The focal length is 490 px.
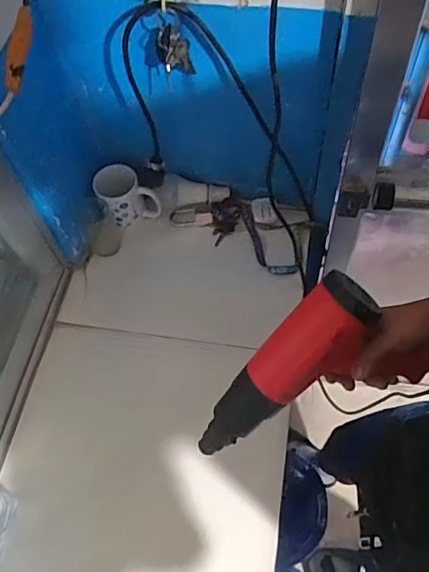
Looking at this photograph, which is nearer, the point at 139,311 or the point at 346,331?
the point at 346,331

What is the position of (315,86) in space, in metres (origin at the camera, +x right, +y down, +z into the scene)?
(0.147, -0.292, 0.709)

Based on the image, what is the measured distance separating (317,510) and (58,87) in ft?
3.37

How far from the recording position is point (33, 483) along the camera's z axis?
730 mm

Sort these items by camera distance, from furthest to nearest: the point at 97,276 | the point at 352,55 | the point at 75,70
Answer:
the point at 97,276 → the point at 75,70 → the point at 352,55

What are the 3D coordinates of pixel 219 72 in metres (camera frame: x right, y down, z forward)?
(0.008, -0.318, 0.730)

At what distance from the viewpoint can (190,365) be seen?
810 millimetres

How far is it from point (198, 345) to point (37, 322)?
0.28m

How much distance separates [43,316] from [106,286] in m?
0.12

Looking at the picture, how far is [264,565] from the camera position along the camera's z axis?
689 mm

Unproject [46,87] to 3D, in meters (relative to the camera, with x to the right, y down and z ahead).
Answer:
(-0.285, -0.336, 0.842)

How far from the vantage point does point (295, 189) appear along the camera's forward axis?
3.048ft

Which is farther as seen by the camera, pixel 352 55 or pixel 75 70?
pixel 75 70

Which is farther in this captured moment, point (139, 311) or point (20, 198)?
point (139, 311)

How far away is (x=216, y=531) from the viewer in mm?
716

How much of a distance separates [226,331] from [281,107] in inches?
14.59

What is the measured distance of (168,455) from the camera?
29.98 inches

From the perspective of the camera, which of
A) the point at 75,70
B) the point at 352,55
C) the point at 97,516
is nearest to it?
the point at 352,55

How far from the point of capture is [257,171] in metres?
0.92

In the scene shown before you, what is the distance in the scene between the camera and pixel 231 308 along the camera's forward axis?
85.9 cm

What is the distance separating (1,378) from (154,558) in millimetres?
370

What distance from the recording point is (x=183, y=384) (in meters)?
0.80

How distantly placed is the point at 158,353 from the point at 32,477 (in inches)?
10.17
